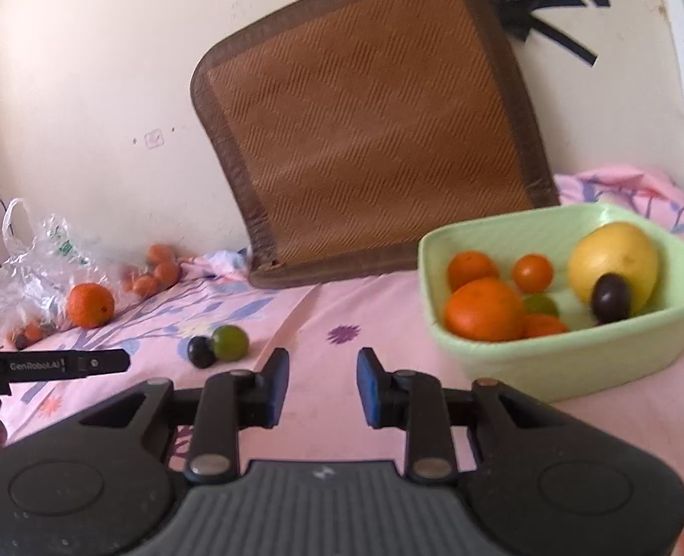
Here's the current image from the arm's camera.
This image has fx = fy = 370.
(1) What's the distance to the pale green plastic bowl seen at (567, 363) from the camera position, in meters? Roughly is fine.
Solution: 0.14 m from the camera.
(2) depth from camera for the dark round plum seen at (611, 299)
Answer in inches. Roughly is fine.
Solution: About 6 in.
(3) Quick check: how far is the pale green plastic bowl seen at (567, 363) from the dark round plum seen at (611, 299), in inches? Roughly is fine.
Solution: Close to 2 in.
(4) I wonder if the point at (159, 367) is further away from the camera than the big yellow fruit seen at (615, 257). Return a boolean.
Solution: true
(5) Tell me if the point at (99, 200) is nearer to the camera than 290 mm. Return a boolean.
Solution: false
